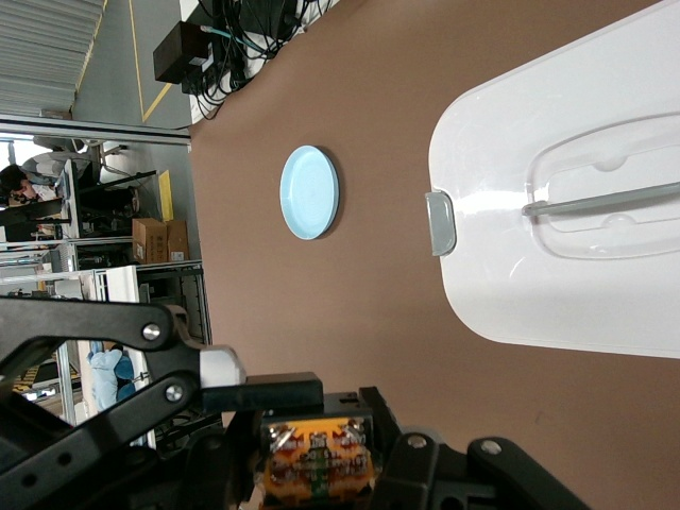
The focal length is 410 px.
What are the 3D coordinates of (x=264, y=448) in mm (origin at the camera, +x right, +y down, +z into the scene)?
(-23, 56, 120)

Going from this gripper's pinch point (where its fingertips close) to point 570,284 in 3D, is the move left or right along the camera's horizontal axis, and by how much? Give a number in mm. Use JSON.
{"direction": "right", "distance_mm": 194}

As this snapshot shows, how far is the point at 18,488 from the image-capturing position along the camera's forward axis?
0.316 ft

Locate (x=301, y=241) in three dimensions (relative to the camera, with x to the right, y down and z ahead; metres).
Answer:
(-0.088, -0.032, 0.877)

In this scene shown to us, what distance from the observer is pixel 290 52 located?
847 mm

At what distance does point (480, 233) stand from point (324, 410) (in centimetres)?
29.5

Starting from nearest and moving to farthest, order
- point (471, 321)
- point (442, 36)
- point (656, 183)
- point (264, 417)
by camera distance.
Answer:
point (264, 417) < point (656, 183) < point (471, 321) < point (442, 36)

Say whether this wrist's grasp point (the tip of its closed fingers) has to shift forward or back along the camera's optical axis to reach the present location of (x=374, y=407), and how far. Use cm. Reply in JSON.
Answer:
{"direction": "back", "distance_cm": 2.6}

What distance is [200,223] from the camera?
4.249 feet

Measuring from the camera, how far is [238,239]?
110.3 cm

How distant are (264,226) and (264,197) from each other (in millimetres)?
71

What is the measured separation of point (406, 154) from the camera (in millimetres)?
637

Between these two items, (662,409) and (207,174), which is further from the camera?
(207,174)

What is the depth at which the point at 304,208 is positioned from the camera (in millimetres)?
843

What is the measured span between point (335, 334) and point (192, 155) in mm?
808

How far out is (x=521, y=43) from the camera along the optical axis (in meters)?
0.49

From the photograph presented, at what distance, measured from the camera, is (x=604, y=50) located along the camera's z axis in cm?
29.4

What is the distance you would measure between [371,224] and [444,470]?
0.61m

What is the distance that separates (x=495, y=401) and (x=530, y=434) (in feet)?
0.18

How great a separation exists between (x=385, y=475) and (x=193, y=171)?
1330mm

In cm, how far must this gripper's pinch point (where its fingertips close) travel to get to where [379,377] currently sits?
58.9

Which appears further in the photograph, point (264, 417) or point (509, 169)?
point (509, 169)

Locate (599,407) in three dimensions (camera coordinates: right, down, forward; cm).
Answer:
(28.9, 16.9, 45.7)

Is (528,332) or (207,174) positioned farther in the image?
(207,174)

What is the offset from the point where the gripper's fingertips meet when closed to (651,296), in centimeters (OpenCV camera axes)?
(23.1, -3.1, 12.6)

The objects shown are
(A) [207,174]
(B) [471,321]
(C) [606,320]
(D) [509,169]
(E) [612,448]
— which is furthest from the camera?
(A) [207,174]

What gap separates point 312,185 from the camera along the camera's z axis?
2.675ft
